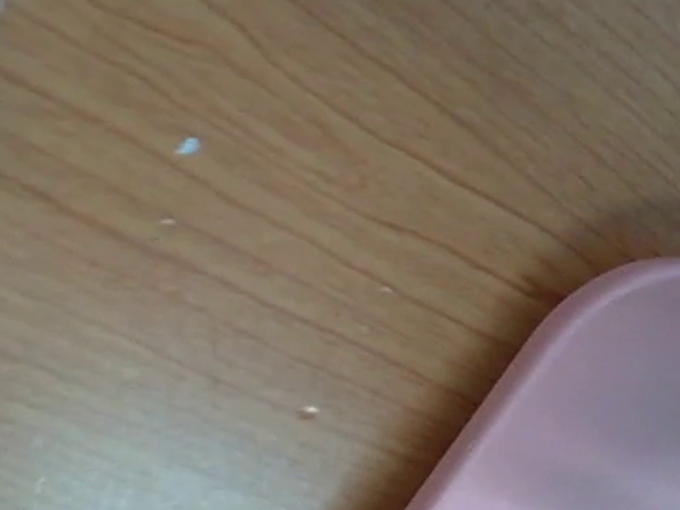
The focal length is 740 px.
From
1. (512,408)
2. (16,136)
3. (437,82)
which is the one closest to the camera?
(16,136)

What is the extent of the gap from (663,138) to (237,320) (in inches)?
3.88

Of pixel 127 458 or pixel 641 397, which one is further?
pixel 641 397

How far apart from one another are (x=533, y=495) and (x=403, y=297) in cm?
6.5

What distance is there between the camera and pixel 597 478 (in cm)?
18.7

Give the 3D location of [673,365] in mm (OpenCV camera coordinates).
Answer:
(79, 27, 183)

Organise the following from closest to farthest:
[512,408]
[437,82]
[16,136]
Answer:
[16,136], [437,82], [512,408]

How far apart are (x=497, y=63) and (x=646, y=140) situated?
40 millimetres

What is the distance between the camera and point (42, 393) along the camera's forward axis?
0.14m

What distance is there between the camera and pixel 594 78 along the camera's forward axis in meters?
0.16

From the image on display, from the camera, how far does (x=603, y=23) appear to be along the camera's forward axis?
155 millimetres

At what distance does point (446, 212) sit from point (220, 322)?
5.2 centimetres

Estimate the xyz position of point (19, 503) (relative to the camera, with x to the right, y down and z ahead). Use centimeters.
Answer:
(-6.8, 5.2, 14.6)

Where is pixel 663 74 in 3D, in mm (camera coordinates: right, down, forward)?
(66, -36, 162)

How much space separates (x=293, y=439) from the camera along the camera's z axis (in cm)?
16.1

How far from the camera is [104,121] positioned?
0.13 meters

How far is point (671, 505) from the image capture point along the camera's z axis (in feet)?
0.65

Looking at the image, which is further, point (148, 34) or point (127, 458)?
point (127, 458)

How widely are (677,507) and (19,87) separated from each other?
18.8 centimetres

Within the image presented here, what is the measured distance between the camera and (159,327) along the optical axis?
0.14 metres

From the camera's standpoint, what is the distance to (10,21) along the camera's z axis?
0.401 ft

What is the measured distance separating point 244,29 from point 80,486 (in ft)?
0.32

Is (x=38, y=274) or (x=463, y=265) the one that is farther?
(x=463, y=265)
